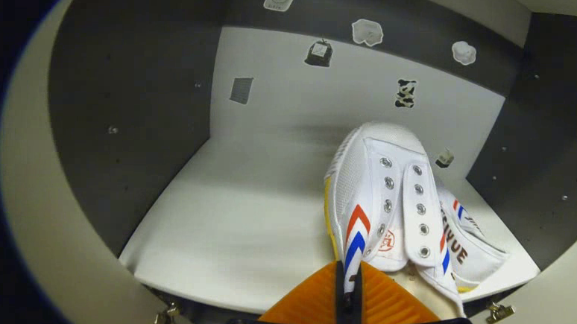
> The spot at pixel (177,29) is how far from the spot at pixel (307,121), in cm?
Just about 19.4 cm.
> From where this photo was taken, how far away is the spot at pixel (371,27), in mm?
It's 205 mm away.
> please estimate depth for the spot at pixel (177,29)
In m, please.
Roughly 0.180 m.
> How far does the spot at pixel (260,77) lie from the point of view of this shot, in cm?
26.2 cm, roughly.
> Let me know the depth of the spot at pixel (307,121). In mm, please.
It's about 286 mm away.
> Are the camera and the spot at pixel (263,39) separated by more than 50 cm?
No.
